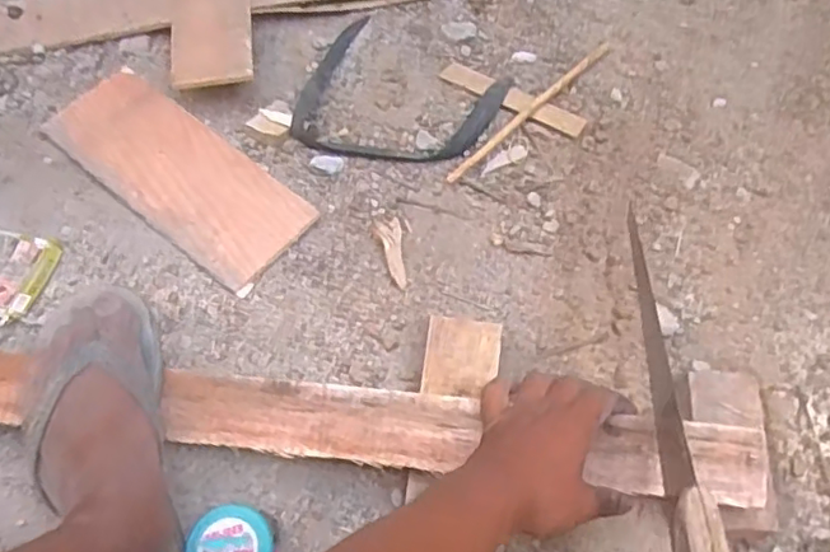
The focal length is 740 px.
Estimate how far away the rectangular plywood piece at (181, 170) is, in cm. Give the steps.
Opposite edges: (84, 93), (279, 256)
Actual size: about 25.1 cm
Size in pixels = sqrt((279 - 84)^2 + (256 - 93)^2) = 254 px
Depth = focal length * actual size / size in pixels = 740 * 25.1 / 254 = 73.1 cm
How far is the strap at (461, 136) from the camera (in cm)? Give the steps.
Opposite edges: (314, 71), (476, 143)
Actual size: about 18.3 cm
Size in pixels = sqrt((476 - 314)^2 + (143 - 71)^2) = 177 px
Depth = focal length * actual size / size in pixels = 740 * 18.3 / 177 = 76.5 cm
